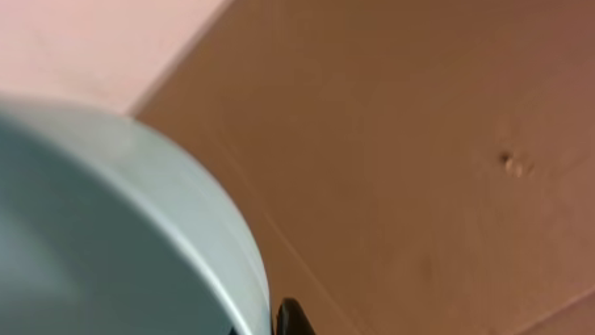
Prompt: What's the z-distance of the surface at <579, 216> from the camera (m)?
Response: approx. 0.344 m

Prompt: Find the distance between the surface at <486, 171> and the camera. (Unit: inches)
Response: approx. 14.3 in

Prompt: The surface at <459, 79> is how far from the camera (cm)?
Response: approx. 36.8 cm

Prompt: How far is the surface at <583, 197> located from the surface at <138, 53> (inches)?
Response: approx. 16.0 in

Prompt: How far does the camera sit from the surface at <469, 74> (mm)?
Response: approx. 366 mm

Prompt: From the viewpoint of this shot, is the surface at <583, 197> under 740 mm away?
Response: yes

